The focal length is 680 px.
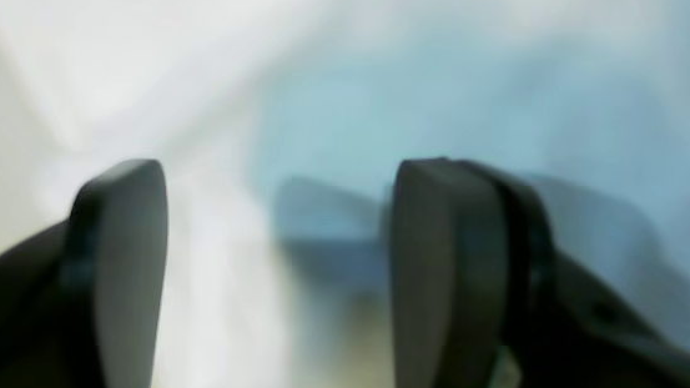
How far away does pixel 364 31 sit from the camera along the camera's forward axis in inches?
5.67

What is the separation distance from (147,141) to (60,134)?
0.089 ft

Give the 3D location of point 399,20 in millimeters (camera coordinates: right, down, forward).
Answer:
(11, -35, 141)

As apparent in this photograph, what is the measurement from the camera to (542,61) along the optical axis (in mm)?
133

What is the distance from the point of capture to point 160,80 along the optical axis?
0.531 feet

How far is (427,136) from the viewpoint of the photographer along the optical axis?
14.3 centimetres

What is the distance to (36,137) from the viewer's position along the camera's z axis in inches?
6.99

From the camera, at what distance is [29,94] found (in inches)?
6.89

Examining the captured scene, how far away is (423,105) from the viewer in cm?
14.2

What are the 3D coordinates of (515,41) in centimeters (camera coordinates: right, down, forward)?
(3.2, -2.9, 13.4)

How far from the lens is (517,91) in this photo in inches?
5.34

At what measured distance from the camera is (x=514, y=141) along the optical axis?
137 mm

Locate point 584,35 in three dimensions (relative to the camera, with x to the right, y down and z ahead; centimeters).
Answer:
(4.4, -2.9, 13.0)
